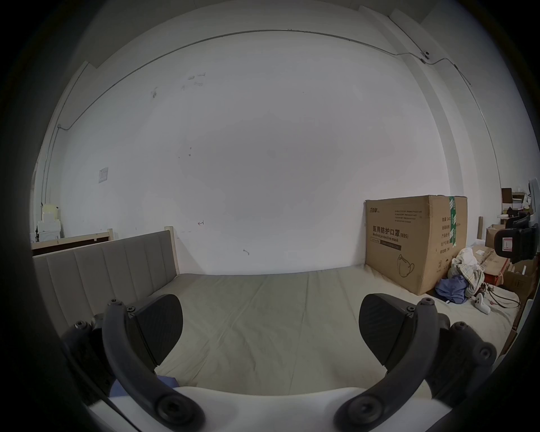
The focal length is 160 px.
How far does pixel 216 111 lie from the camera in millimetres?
1096

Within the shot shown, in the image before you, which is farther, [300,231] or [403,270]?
[300,231]

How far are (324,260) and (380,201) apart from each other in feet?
1.929

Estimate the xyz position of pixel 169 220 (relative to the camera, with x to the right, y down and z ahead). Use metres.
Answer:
(-0.819, 0.034, 1.130)

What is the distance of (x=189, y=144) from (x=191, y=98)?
0.509m

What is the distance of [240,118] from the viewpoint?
109.7 centimetres

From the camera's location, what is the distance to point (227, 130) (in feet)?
3.616

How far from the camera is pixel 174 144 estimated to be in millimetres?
1110

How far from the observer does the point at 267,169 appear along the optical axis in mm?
1110

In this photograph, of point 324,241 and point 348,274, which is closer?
point 348,274

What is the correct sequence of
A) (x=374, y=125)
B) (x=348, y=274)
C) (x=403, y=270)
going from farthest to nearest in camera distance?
(x=374, y=125)
(x=348, y=274)
(x=403, y=270)

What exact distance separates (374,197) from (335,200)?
35.7cm

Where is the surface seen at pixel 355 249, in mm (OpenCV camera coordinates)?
(665, 260, 1122)

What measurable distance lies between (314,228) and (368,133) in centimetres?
96.1

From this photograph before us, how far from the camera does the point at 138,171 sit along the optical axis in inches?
43.98

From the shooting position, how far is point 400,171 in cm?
108.5

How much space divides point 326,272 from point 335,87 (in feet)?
5.229

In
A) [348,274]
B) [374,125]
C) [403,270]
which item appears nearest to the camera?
[403,270]

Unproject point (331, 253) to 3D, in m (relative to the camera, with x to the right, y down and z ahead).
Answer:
(0.458, 0.277, 1.125)

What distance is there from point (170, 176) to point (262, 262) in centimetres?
100.5

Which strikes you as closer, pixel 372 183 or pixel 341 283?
pixel 341 283

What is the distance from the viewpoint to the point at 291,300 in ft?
2.364

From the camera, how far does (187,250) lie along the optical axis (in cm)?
113.7
